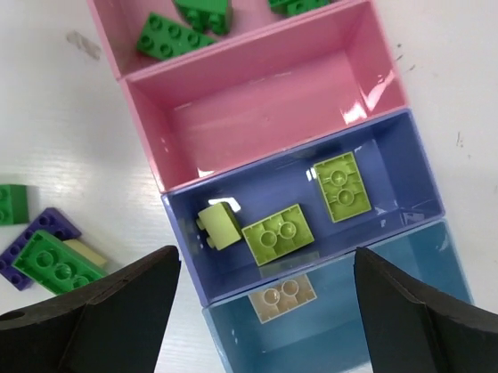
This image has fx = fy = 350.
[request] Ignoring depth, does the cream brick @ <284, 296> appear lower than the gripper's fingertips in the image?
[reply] Yes.
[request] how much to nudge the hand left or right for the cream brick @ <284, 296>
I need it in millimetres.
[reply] Something like 10 millimetres right.
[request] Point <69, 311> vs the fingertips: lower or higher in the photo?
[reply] Point <69, 311> is lower in the photo.
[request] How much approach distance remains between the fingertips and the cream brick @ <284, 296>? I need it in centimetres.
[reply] About 4.1 centimetres, forward only.
